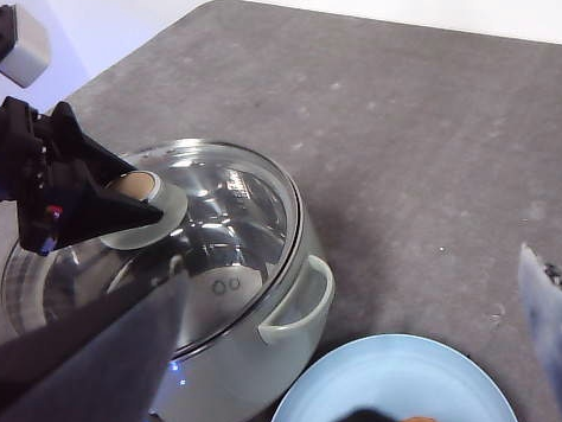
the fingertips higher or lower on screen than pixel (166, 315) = higher
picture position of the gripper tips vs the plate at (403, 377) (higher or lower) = higher
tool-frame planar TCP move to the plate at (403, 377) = 4.1 centimetres right, 26.3 centimetres down
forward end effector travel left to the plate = 25.1 centimetres
